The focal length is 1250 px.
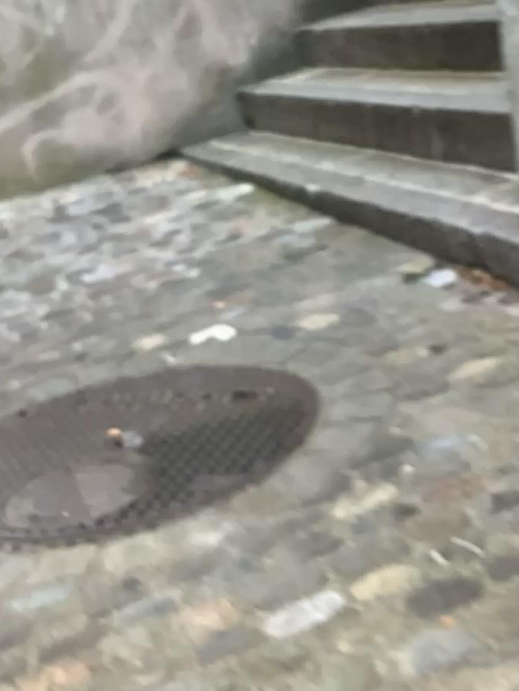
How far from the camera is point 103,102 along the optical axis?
4.80m

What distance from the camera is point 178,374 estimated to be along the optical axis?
2.51 metres

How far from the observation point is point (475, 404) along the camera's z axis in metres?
2.06

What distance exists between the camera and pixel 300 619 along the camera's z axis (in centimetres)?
156

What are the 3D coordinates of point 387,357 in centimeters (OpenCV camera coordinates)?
(24, 2, 234)

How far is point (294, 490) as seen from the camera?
1904mm

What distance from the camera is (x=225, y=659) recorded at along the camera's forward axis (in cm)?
151

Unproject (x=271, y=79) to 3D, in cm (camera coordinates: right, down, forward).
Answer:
(5, -99, 461)

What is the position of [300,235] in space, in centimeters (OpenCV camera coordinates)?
(11, -29, 331)

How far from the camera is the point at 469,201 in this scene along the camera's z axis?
293 centimetres

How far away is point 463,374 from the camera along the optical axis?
218 centimetres

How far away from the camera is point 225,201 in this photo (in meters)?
3.88
